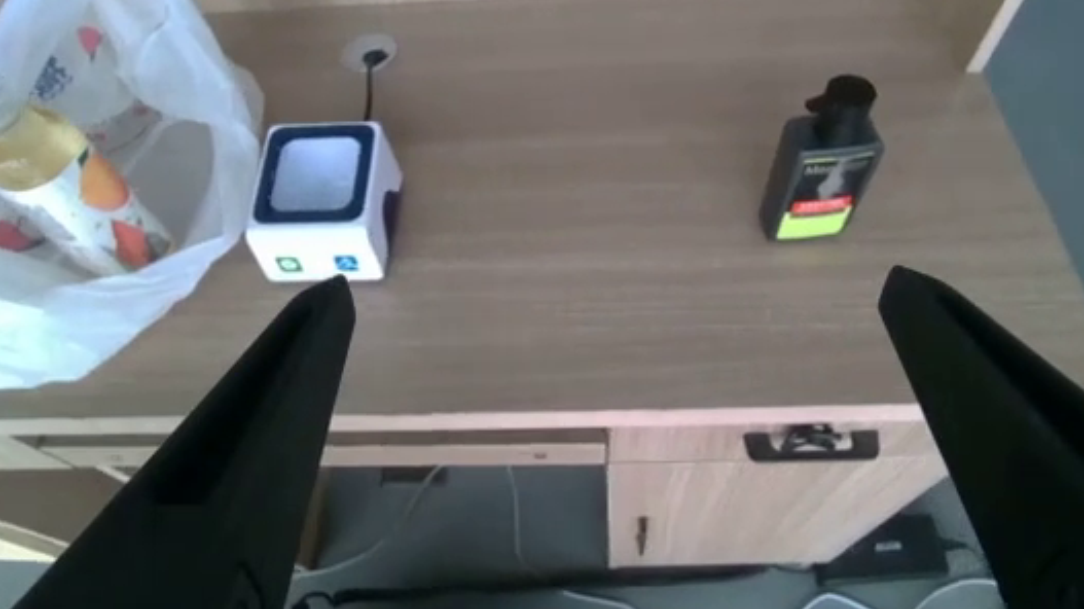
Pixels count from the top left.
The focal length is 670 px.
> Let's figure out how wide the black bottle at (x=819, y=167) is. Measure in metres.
0.068 m
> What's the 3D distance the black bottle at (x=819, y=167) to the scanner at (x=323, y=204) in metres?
0.352 m
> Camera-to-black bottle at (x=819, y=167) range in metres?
0.450 m
